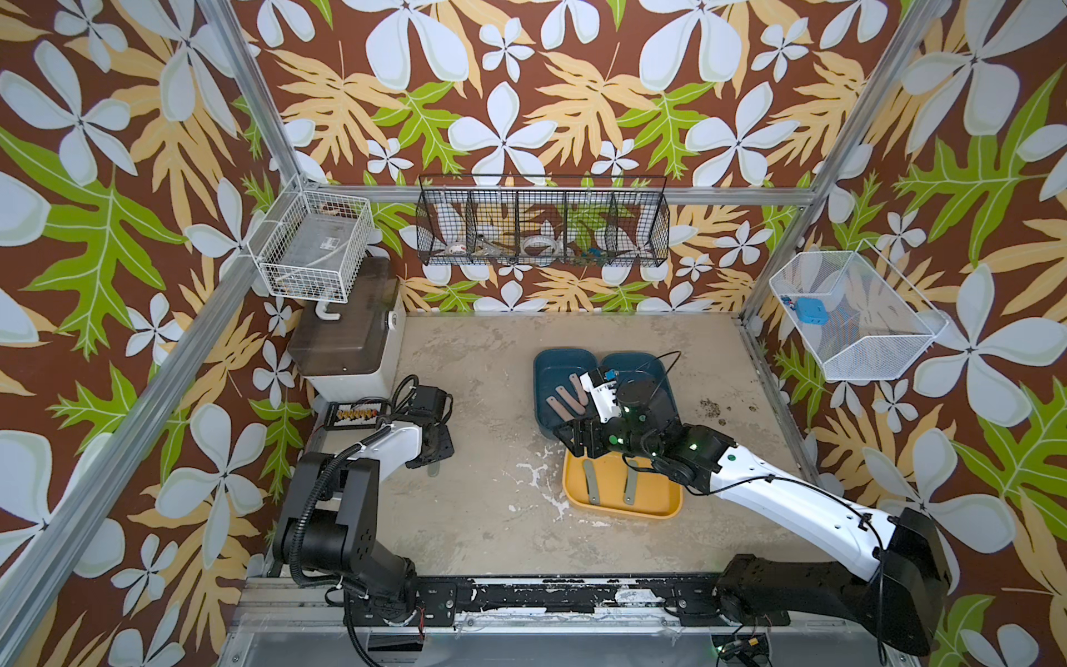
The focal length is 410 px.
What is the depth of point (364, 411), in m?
0.996
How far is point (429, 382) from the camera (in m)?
1.071
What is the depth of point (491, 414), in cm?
101.5
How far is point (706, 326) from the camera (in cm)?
122.3
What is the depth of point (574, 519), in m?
0.857
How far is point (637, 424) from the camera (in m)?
0.591
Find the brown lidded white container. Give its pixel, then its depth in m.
(356, 348), 0.878 m
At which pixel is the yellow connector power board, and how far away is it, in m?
(339, 414), 0.987 m
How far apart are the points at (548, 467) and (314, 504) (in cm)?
57.9
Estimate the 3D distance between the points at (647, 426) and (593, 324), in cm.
66.0
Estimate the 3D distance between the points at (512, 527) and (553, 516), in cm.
8.8
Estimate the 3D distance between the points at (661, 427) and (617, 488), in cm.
38.2
